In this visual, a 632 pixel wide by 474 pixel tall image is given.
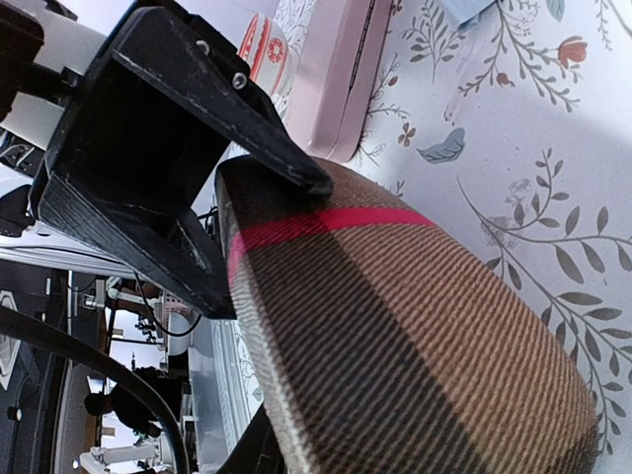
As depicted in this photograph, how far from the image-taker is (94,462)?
0.64 meters

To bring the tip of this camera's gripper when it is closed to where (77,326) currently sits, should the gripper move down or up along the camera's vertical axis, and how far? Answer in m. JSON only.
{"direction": "down", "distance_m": 0.239}

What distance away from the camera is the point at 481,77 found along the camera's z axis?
4.44 inches

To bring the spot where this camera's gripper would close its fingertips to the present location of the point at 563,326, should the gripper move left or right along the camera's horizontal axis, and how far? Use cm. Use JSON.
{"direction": "right", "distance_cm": 6.8}

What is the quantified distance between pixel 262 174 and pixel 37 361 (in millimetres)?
5636

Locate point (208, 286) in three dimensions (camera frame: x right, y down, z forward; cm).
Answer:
(-2.8, 1.3, 8.2)

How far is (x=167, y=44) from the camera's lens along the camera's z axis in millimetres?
81

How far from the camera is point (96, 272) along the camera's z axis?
75.7 centimetres

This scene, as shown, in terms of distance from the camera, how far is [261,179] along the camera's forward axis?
9.2cm

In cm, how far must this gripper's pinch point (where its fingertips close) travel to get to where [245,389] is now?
28.7

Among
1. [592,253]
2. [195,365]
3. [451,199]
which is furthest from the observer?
[195,365]

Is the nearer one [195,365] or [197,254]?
[197,254]

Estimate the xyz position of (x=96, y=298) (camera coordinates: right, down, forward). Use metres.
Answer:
(-0.694, 0.199, 0.888)

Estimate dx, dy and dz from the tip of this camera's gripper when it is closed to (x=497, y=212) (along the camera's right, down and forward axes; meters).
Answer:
(0.059, -0.060, 0.010)

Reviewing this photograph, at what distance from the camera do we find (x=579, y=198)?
0.249 feet

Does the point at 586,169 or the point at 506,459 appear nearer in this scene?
the point at 506,459

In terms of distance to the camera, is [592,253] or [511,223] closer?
[592,253]

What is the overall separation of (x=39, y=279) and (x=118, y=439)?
2894mm

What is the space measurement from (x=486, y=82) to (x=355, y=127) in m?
0.09

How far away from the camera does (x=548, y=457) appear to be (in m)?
0.03

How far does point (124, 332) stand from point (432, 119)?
13.780ft

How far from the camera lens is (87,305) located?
88.5cm

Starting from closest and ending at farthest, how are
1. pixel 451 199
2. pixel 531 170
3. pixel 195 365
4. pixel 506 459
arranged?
pixel 506 459
pixel 531 170
pixel 451 199
pixel 195 365

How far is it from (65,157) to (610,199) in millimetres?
167

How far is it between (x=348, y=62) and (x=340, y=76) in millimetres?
10

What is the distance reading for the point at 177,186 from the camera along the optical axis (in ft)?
0.45

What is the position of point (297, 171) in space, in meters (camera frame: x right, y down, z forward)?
(-0.005, -0.014, 0.075)
